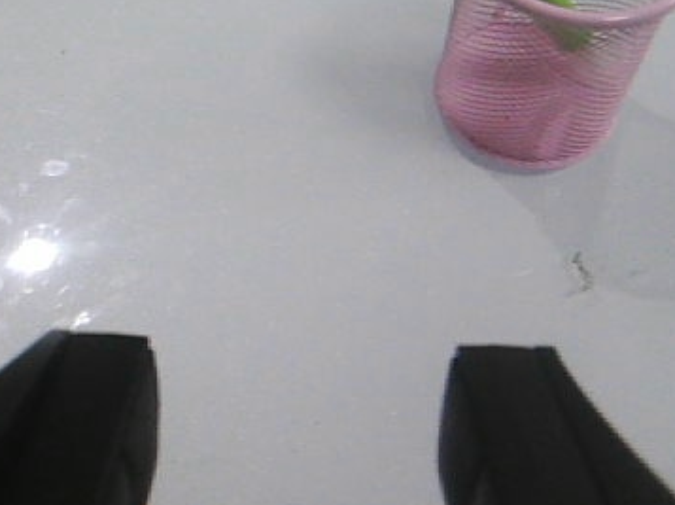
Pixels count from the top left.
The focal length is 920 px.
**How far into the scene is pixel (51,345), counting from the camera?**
Its depth is about 4.3 inches.

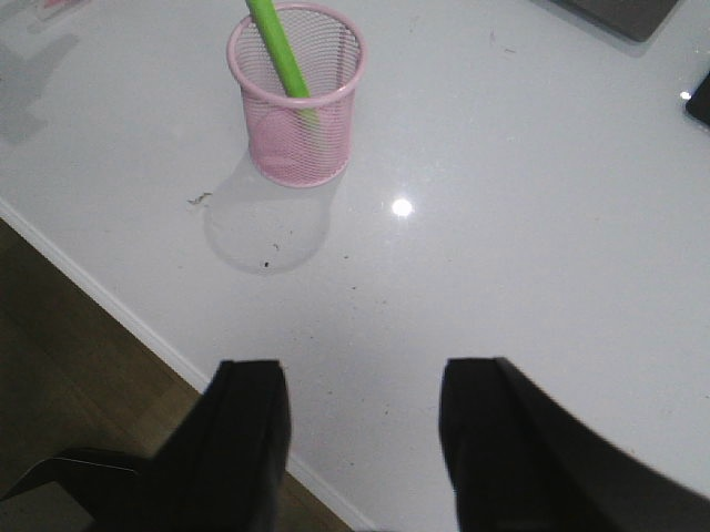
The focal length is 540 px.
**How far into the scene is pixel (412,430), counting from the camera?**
Its depth is about 13.8 inches.

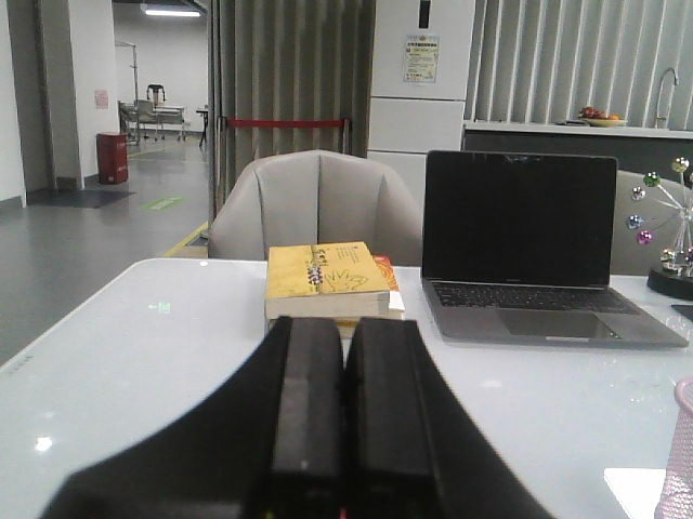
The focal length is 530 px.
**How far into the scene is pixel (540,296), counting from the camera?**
Its depth is about 31.1 inches.

